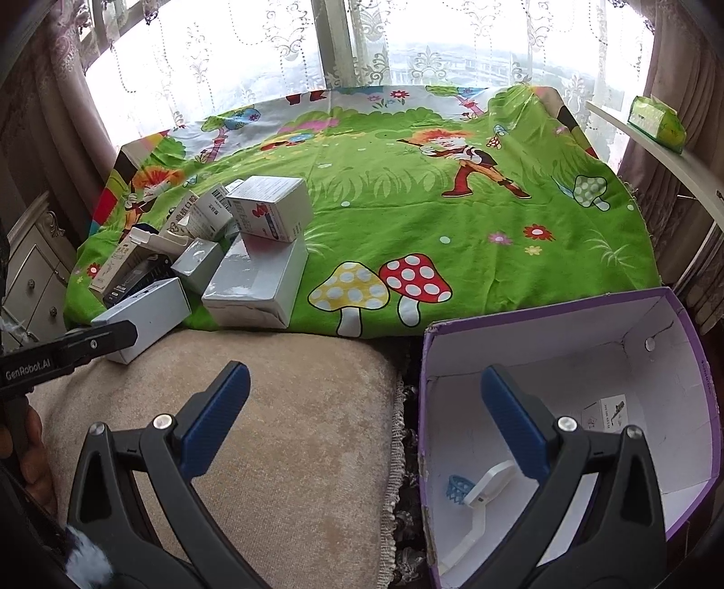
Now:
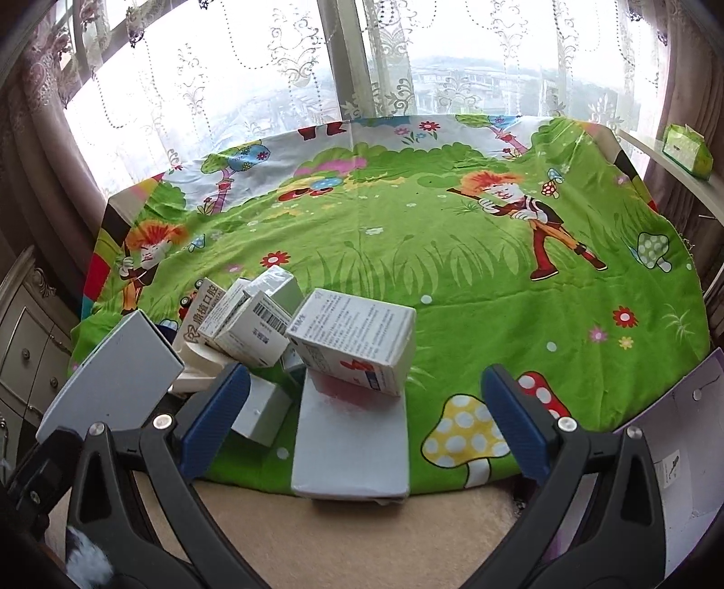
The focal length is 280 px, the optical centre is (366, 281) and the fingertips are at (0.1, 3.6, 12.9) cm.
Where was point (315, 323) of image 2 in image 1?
[243, 189]
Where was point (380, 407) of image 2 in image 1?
[276, 250]
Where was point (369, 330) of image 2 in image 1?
[271, 188]
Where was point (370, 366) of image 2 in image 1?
[266, 208]
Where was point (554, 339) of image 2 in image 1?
[449, 235]
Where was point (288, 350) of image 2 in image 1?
[231, 222]
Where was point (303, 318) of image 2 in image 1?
[237, 189]
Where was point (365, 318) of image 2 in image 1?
[272, 184]
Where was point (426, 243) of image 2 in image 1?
[361, 172]
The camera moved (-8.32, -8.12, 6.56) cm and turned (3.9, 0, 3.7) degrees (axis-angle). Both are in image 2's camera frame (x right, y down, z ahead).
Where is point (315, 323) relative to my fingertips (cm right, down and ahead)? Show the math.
Match in image 1: (243, 189)
Lens distortion: too large to triangulate
Estimated depth ≈ 15.6 cm
Right of the camera = (x - centre x) × depth / focal length = (315 - 366) × 15.6 / 280 = -2.8 cm
Down from the camera = (y - centre y) × depth / focal length = (323 - 281) × 15.6 / 280 = 2.3 cm
Offset = (right, down, depth) - fingertips = (-2.8, 2.3, 15.6) - (0.1, 3.6, 12.9) = (-2.9, -1.3, 2.7) cm
Between the fingers? no
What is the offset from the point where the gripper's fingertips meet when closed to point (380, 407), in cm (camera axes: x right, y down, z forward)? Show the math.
Match in image 1: (276, 250)
Lens distortion: too large to triangulate
Estimated depth ≈ 15.3 cm
Right of the camera ≈ 0.8 cm
Down from the camera ≈ 7.5 cm
Offset = (right, down, depth) - fingertips = (0.8, 7.5, 15.3) - (0.1, 3.6, 12.9) = (0.7, 3.9, 2.4) cm
Between the fingers? no
